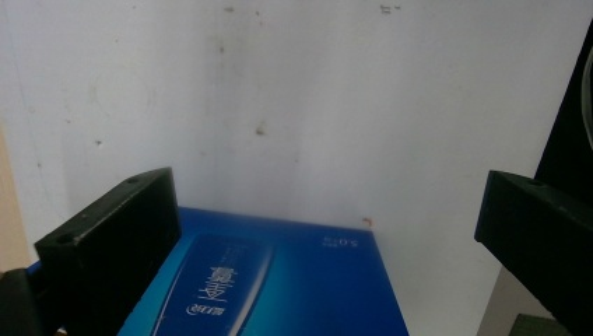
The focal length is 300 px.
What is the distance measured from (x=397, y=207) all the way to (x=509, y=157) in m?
0.108

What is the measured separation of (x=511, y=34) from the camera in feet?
0.788

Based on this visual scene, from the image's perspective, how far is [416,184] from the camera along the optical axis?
0.923 ft

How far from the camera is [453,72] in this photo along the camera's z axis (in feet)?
0.822

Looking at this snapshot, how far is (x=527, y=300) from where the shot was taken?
0.319m

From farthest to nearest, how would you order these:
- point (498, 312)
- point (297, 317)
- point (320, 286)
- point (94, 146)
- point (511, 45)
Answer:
point (498, 312)
point (94, 146)
point (511, 45)
point (320, 286)
point (297, 317)

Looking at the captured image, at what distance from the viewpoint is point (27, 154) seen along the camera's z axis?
289 mm

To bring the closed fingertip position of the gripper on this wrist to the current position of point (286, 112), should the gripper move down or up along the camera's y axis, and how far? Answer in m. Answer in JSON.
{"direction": "up", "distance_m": 0.055}

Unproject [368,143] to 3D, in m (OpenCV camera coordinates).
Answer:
(0.066, -0.021, 0.272)

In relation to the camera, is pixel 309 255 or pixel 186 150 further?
pixel 186 150

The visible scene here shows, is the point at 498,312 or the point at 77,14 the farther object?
the point at 498,312

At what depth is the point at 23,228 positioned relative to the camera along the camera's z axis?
1.033 ft

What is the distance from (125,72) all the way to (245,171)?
13.5cm

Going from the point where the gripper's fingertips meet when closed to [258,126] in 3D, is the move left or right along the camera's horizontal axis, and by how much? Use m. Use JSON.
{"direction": "left", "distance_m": 0.044}

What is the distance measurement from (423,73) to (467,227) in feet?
0.511

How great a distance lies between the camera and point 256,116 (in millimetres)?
268

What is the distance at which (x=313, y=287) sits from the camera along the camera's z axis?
0.211m

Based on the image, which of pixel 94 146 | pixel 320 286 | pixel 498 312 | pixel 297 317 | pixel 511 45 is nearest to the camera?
pixel 297 317

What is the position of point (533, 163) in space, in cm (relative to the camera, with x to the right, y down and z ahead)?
(21.6, -0.4, 27.2)

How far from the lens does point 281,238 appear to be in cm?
26.3

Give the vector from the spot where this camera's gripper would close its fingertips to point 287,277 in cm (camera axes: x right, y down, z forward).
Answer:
(-1.6, 7.2, 10.4)

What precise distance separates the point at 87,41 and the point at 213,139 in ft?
0.434

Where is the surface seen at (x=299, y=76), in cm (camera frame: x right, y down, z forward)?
(0.4, -7.7, 25.6)

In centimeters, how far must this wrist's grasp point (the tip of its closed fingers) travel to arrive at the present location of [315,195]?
17.7

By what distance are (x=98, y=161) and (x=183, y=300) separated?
0.589ft

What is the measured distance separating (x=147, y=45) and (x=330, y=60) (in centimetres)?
15.5

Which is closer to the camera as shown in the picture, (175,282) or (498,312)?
(175,282)
